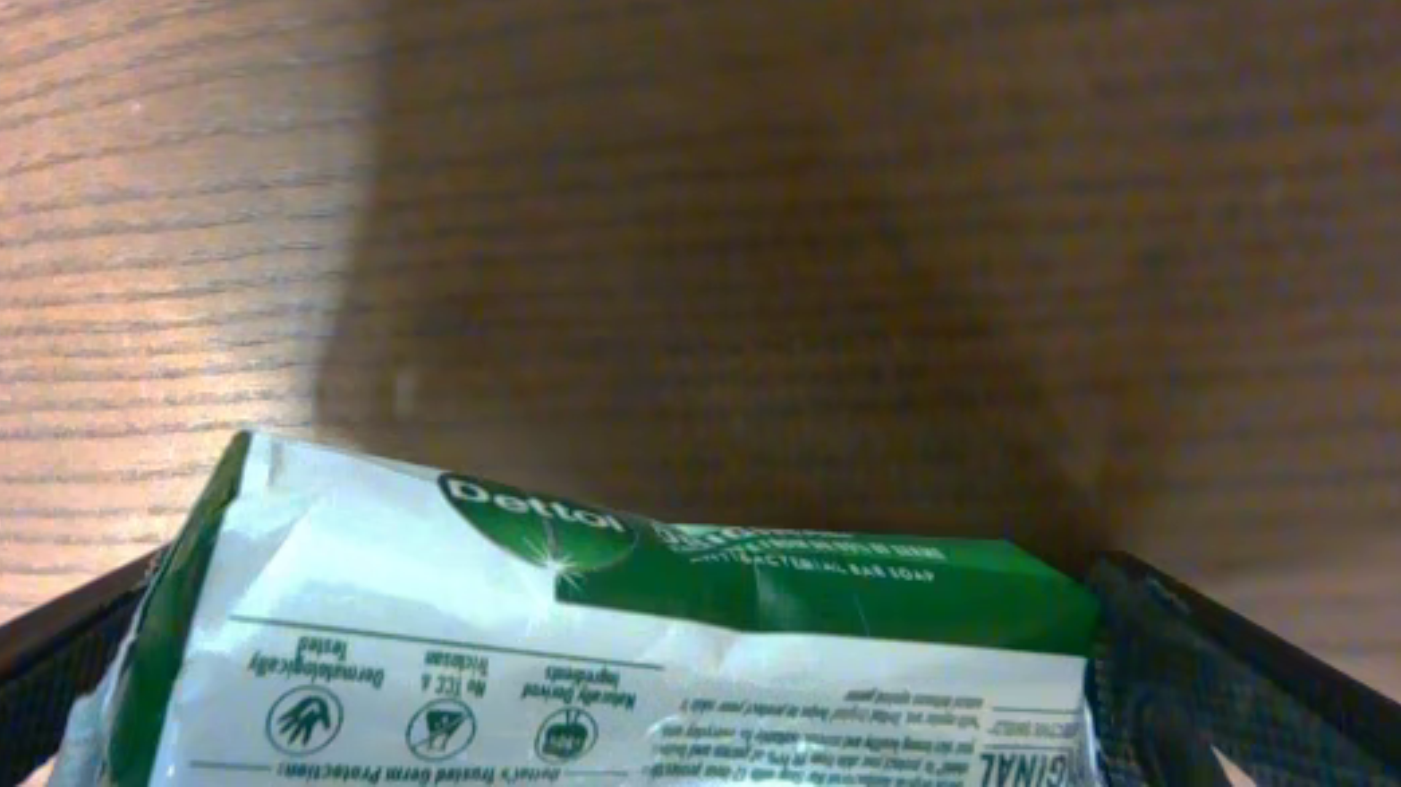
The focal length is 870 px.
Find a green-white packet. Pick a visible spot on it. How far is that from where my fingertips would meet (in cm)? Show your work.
Where the fingertips would meet: pixel (645, 619), depth ≈ 9.5 cm
Green-white packet: pixel (420, 627), depth ≈ 7.1 cm
Forward = object depth - fingertip depth = 7.1 - 9.5 = -2.4 cm
Right of the fingertips ≈ -1.8 cm
Down from the fingertips ≈ -0.8 cm
Distance = √(forward² + right² + down²) = √((-2.4)² + (-1.8)² + (-0.8)²) = 3.1 cm
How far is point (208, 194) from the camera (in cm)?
9.9
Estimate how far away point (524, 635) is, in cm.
7.2
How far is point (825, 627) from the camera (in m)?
0.078
